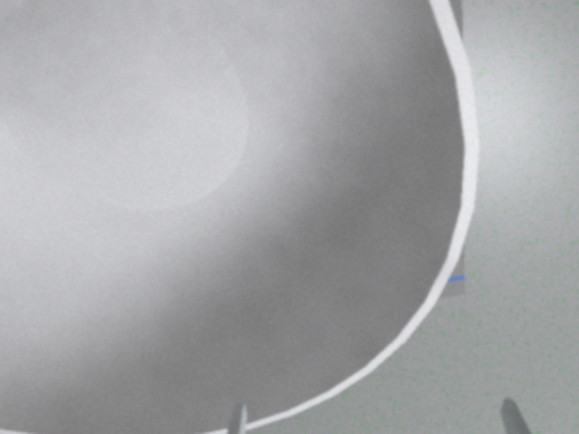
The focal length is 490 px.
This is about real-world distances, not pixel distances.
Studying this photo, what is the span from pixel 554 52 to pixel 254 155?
0.106 m

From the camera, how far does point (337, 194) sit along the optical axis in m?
0.166

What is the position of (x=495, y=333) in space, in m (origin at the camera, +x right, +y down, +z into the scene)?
(0.105, 0.059, 0.242)

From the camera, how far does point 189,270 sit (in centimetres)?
19.8

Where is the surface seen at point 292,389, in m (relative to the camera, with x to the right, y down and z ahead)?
(0.001, 0.060, 0.170)

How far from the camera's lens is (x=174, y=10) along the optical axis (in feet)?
0.483

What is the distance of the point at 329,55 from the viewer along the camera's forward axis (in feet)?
0.461

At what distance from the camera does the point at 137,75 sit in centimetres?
16.0

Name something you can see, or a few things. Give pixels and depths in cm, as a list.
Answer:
- bowl [181,165]: 17.9 cm

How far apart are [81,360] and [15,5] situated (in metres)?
0.122

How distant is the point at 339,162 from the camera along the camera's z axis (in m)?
0.161

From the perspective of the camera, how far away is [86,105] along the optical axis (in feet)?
0.546

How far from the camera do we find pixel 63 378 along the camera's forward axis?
0.188 meters
